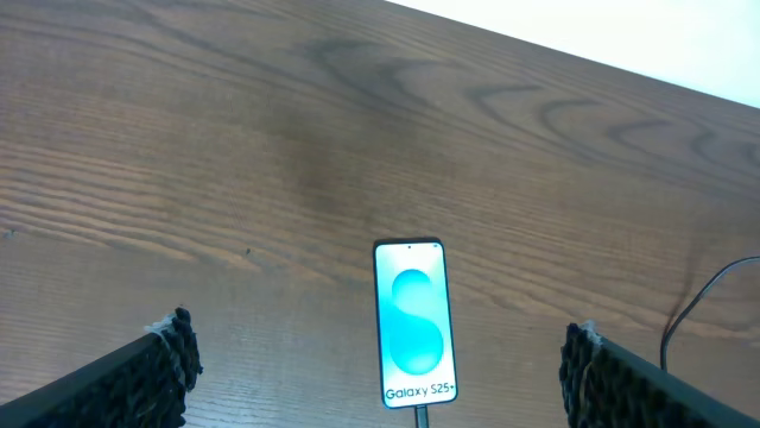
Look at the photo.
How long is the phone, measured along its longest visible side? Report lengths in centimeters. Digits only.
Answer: 16.1
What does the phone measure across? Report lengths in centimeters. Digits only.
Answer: 7.5
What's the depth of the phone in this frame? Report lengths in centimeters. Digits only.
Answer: 38.1
